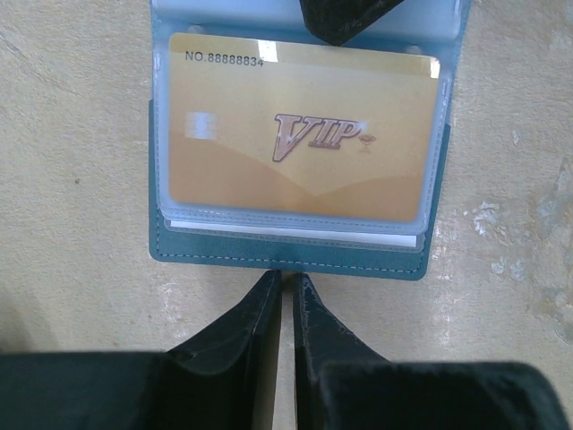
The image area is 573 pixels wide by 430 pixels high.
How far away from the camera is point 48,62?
0.456 feet

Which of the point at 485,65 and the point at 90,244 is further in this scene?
the point at 90,244

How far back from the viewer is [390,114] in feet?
0.401

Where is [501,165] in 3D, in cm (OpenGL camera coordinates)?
(7.9, 1.8, -13.7)

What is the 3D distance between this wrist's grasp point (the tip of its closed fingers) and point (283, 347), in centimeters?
3.0

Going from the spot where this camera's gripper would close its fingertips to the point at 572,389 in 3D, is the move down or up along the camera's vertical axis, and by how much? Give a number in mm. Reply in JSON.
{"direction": "down", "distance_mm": 49}

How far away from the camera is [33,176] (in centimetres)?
14.8

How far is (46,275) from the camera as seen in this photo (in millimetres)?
157

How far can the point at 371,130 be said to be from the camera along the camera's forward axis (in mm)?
124

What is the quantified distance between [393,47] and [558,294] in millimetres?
116

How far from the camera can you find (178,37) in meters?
0.122

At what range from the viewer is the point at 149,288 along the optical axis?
0.510ft

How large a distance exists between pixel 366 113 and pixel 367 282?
65 mm

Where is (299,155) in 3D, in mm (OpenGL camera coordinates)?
(4, 20, -127)

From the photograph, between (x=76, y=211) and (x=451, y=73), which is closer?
(x=451, y=73)

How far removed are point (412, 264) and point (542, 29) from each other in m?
0.093

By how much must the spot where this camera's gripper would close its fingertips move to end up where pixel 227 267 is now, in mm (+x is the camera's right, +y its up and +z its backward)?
(-23, 5, -3)

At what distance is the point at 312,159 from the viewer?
5.02 inches

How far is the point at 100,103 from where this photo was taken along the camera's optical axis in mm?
141

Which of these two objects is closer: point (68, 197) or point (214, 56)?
point (214, 56)

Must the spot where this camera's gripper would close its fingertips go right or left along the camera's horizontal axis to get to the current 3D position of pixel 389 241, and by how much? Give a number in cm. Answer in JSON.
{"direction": "right", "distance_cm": 3.7}

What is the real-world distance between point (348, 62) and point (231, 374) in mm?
99

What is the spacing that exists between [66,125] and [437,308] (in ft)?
0.514

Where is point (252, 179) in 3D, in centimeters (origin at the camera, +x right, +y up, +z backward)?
(-1.1, 1.2, -13.0)

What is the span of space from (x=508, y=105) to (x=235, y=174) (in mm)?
99
